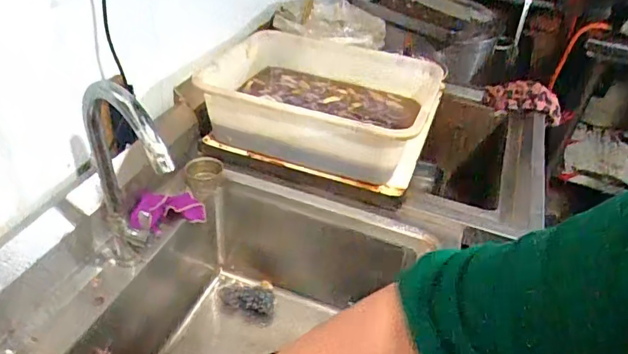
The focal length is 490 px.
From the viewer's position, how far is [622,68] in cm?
203.0

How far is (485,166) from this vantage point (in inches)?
52.92

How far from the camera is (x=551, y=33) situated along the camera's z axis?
2.052m

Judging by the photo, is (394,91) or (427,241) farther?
(394,91)

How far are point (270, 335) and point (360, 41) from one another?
0.671m

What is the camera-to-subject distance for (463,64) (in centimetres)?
173.4

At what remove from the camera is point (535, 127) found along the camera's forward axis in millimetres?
1208

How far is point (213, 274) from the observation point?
1107 millimetres

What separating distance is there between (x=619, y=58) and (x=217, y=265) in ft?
6.009

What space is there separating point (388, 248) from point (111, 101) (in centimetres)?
56.4

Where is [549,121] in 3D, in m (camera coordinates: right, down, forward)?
(0.597, -0.141, 1.247)

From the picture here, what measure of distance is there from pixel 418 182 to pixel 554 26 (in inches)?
48.29

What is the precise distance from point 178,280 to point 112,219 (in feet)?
1.332

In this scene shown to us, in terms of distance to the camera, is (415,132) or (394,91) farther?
(394,91)

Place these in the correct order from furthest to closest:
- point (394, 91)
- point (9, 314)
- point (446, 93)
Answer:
point (446, 93)
point (394, 91)
point (9, 314)

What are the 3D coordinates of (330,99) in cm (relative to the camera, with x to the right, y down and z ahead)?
(3.6, -16.9, 106.0)

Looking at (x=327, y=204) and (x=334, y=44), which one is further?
(x=334, y=44)

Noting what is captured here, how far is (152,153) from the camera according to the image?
0.540 meters

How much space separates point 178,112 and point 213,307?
41.0 cm

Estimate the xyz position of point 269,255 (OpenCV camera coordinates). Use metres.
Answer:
(-0.097, 0.171, 1.062)

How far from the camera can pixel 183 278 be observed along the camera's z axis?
109.6cm

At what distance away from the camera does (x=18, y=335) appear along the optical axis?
0.663 m

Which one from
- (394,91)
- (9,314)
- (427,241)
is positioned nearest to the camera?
(9,314)
